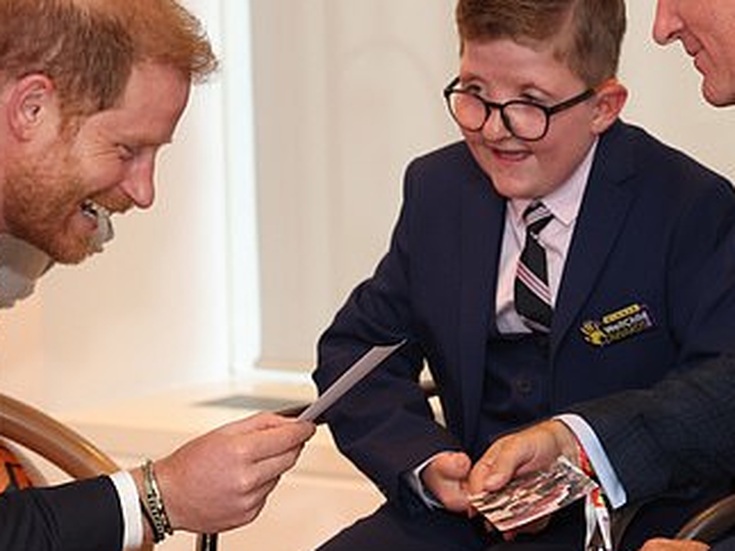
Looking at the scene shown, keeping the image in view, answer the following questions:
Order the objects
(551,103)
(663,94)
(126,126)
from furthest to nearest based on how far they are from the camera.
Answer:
1. (663,94)
2. (551,103)
3. (126,126)

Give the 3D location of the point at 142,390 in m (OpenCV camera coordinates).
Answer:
(-0.59, 0.30, 5.40)

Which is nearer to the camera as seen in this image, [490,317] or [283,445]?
[283,445]

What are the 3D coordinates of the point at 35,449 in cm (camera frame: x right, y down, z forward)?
(-52, 27, 325)

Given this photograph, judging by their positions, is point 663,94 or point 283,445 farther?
point 663,94

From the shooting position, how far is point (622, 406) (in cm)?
301

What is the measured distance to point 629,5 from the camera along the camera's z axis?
15.8 ft

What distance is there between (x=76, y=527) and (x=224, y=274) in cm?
300

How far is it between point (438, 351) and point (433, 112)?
2.00 meters

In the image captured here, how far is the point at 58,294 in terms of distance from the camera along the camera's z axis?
16.7 feet

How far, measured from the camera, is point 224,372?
563 cm

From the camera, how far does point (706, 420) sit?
298 cm

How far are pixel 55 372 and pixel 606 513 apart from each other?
2520mm

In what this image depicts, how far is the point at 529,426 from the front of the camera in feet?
10.0

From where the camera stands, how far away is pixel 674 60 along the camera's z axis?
4.78m

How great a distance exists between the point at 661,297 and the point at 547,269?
184 millimetres

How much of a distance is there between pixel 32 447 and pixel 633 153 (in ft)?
3.46

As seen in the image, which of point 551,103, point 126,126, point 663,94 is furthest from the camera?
point 663,94

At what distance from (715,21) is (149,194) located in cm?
77

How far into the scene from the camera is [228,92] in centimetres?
543

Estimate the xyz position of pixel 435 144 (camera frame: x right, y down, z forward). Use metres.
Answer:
(0.17, -0.33, 5.20)

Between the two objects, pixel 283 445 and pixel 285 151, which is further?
pixel 285 151

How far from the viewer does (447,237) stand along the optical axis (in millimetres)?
3263
